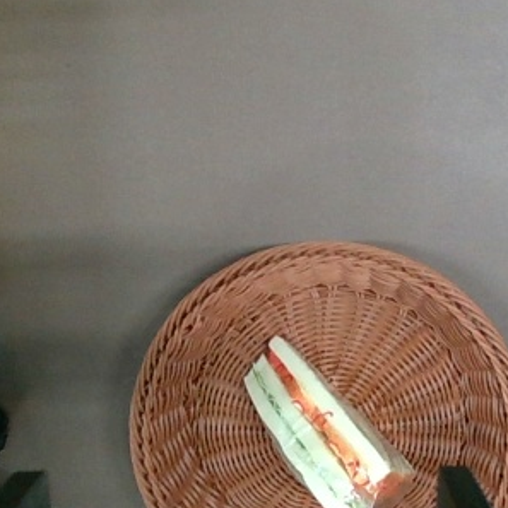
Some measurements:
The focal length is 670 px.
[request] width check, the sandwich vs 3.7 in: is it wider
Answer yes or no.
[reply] no
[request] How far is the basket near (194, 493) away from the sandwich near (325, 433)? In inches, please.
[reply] about 5.6 in
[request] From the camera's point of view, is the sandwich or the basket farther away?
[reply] the basket
